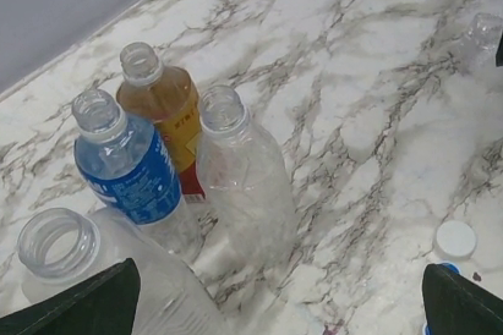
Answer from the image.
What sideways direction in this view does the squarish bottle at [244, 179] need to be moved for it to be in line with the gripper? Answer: right
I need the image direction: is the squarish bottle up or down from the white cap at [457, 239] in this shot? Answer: up
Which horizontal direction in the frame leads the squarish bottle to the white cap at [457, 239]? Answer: right
